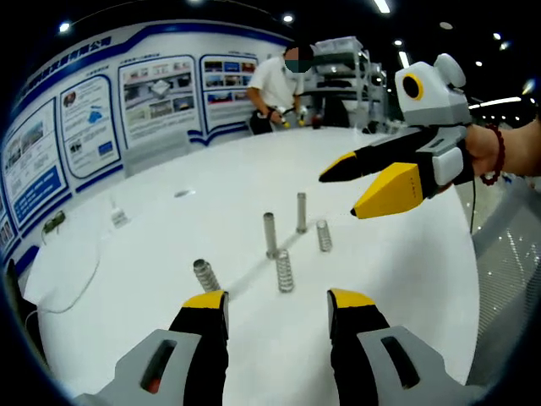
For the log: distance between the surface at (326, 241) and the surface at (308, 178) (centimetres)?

23.2

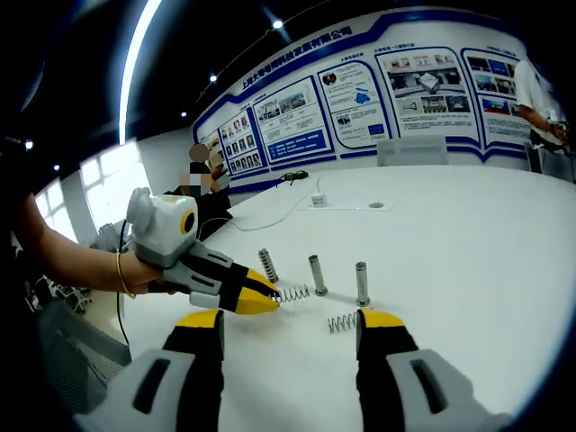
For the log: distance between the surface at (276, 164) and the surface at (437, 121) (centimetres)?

238.7

